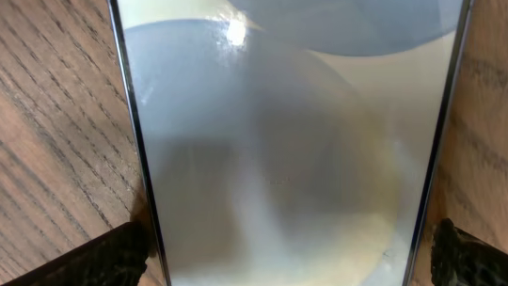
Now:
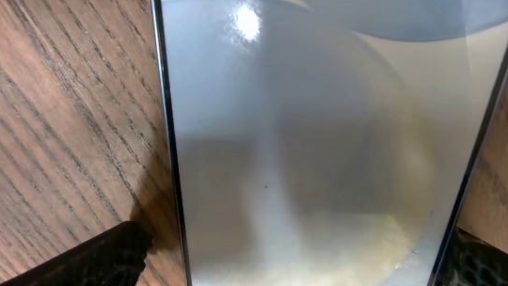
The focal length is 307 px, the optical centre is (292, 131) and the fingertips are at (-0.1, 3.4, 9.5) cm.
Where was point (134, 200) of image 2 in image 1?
[103, 221]
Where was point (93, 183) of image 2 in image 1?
[62, 207]
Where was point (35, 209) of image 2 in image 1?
[6, 236]
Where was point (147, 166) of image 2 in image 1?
[113, 187]
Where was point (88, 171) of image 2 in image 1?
[56, 195]
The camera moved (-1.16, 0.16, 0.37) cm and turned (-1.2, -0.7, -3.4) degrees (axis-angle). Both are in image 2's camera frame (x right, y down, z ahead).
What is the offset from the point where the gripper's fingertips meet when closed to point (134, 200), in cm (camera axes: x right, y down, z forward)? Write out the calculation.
Match in image 1: (103, 221)
Lens distortion: small
Corrected for the turn = (103, 221) rotated by (1.2, 0.7, 3.4) degrees = (104, 202)
Shift in x = 104 - 134 = -30 px
Pixels from centre = 104 - 292 = -188 px
Depth = (focal length · move right - pixels from centre · move ahead) / shift = (307 · (-1.16) - (-188) · 0.37) / (-30) = (-356.12 - (-69.56)) / (-30) = -286.56 / (-30) = 9.6 cm
Right of the camera = (x - centre x) · depth / focal length = (134 - 292) · 9.6 / 307 = -4.9 cm
Down from the camera = (y - centre y) · depth / focal length = (200 - 131) · 9.6 / 307 = 2.2 cm
From the fingertips = (right, down, depth) - fingertips = (-4.9, 2.2, 9.6) - (-0.1, 3.4, 9.5) = (-4.8, -1.2, 0.1) cm
Between the fingers? maybe
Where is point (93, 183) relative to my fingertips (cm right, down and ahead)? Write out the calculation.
Match in image 1: (62, 207)
Lens distortion: small
Corrected for the turn = (62, 207) rotated by (1.2, 0.7, 3.4) degrees = (65, 186)
Shift in x = 65 - 93 = -28 px
Pixels from centre = 65 - 292 = -227 px
Depth = (focal length · move right - pixels from centre · move ahead) / shift = (307 · (-1.16) - (-227) · 0.37) / (-28) = (-356.12 - (-83.99)) / (-28) = -272.13 / (-28) = 9.7 cm
Right of the camera = (x - centre x) · depth / focal length = (93 - 292) · 9.7 / 307 = -6.3 cm
Down from the camera = (y - centre y) · depth / focal length = (183 - 131) · 9.7 / 307 = 1.6 cm
From the fingertips = (right, down, depth) - fingertips = (-6.3, 1.6, 9.7) - (-0.1, 3.4, 9.5) = (-6.2, -1.8, 0.2) cm
Between the fingers? no
